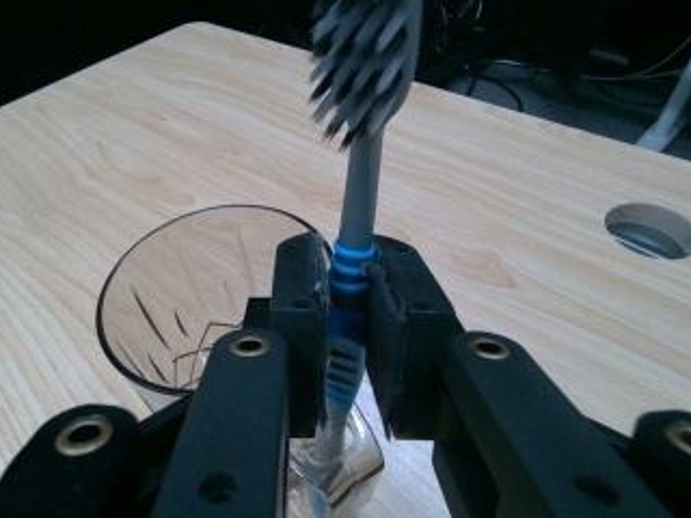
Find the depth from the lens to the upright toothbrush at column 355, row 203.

Around 3.5 inches.

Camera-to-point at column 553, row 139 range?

Approximately 14.8 inches.

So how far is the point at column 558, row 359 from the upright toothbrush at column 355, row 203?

About 7.7 inches.

